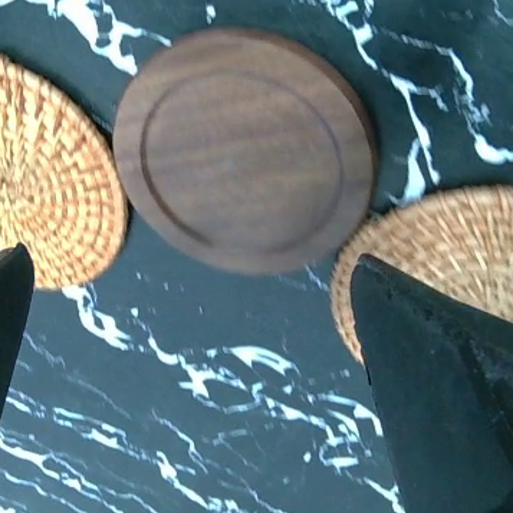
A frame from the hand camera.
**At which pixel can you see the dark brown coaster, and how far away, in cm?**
[245, 165], 18.6 cm

